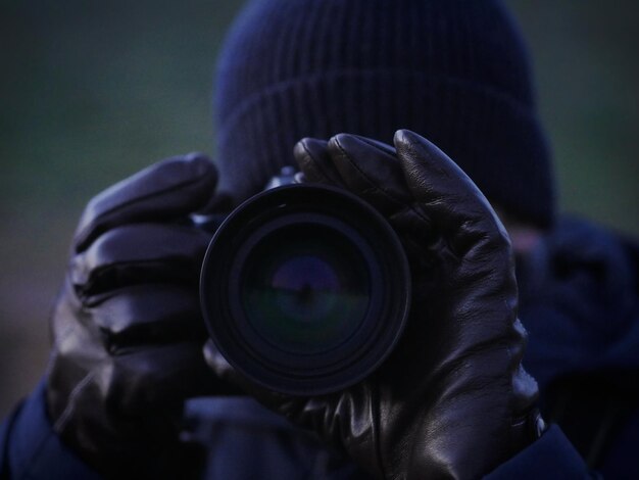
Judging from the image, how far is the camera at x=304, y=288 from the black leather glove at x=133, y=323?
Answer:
about 8.6 centimetres
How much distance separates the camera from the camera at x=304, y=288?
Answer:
about 51.0 centimetres
